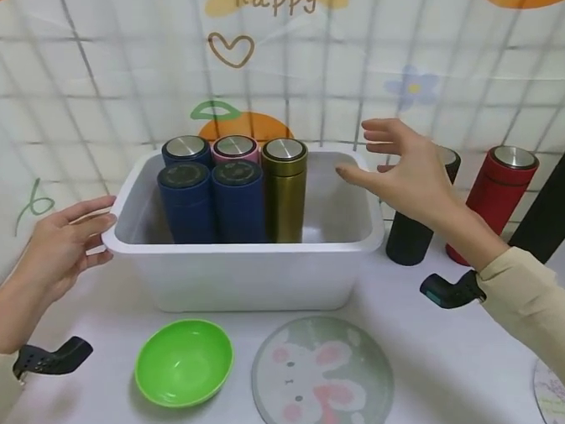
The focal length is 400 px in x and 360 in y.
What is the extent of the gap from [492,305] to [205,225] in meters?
0.35

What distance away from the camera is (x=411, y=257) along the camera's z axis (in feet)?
2.18

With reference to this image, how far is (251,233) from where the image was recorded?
57.9 cm

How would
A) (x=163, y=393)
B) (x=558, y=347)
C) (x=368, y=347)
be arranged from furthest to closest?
(x=368, y=347), (x=163, y=393), (x=558, y=347)

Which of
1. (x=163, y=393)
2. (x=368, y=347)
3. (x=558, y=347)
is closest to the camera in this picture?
(x=558, y=347)

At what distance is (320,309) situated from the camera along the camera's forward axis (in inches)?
23.23

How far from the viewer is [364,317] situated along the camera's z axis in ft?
1.90

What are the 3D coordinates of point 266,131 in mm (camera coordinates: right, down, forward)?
(-23, -132, 583)

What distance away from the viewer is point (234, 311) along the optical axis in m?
0.58

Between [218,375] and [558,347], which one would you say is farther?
[218,375]

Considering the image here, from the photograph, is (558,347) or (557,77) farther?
(557,77)

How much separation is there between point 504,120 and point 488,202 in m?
0.13

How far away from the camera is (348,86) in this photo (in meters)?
0.53

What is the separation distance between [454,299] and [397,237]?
0.928 feet

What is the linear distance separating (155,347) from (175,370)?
0.04 m

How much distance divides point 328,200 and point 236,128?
197 millimetres

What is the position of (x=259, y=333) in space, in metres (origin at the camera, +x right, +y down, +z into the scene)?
(-0.031, 0.183, 0.566)

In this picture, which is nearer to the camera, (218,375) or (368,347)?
(218,375)

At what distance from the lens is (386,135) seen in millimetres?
429

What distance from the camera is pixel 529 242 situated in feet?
2.12

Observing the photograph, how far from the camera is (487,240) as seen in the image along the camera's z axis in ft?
1.16

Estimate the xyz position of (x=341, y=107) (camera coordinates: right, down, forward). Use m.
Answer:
(0.083, -0.164, 0.555)

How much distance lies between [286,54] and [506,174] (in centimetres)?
34.2
